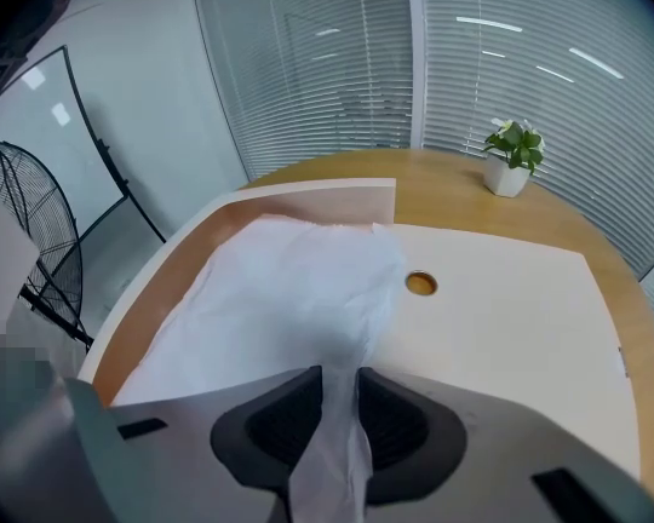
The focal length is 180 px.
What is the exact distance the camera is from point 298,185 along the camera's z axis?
191 mm

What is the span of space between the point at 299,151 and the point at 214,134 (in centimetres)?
73.5

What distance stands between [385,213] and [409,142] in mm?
591

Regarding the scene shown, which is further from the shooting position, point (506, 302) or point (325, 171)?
point (325, 171)

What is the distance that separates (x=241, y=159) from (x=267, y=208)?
4.476ft

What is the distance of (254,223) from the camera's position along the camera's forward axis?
214 millimetres

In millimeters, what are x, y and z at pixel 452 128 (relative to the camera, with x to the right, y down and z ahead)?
(395, -439, 450)

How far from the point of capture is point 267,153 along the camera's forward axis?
1.040 m

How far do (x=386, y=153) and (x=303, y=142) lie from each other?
1.984 ft

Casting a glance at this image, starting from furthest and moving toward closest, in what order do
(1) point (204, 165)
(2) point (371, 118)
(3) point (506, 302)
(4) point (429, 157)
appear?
(1) point (204, 165) > (2) point (371, 118) > (4) point (429, 157) > (3) point (506, 302)

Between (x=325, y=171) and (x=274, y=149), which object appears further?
(x=274, y=149)

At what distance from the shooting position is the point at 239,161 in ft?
4.144

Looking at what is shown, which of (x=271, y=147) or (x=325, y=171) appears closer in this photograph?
(x=325, y=171)

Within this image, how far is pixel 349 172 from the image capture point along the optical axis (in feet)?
1.113

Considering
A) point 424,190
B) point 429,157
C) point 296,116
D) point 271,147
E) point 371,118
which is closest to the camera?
point 424,190

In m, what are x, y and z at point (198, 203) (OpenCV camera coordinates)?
(-0.958, -0.440, 1.197)

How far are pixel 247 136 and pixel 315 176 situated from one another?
103.9 cm

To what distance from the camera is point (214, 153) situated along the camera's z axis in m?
1.121

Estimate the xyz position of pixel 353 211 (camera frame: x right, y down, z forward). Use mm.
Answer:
(27, -54, 191)

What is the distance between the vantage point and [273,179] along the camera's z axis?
0.398m

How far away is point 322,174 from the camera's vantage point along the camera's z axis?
0.354m

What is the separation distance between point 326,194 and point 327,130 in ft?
2.456

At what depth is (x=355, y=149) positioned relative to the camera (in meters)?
0.719
